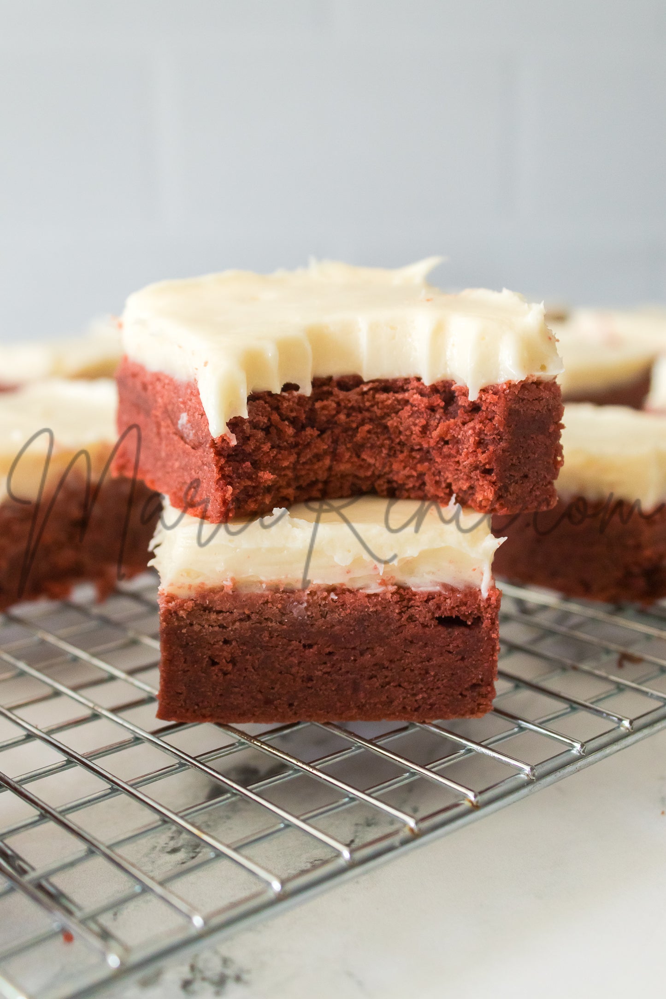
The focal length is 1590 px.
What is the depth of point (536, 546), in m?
0.302
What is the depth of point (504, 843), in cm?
23.6
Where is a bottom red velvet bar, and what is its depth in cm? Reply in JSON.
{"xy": [330, 614], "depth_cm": 24.7}
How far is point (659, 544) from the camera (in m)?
0.296
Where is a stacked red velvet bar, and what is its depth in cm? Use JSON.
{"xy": [315, 446], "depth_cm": 25.3}
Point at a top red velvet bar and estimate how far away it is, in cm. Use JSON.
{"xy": [338, 393], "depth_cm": 25.3}
